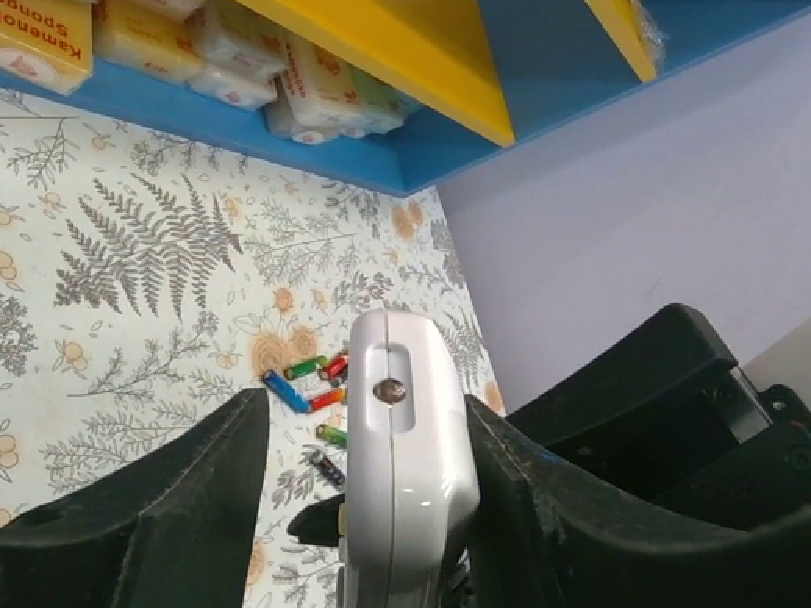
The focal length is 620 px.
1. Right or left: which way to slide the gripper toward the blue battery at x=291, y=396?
left
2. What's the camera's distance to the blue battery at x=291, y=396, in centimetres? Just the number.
45
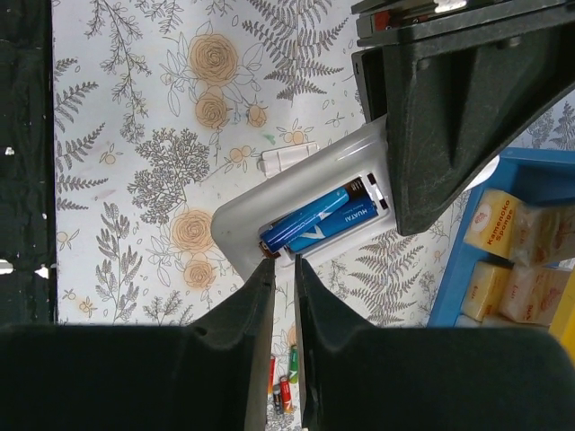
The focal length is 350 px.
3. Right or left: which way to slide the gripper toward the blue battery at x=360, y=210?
right
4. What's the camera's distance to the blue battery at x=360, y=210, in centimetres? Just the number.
16
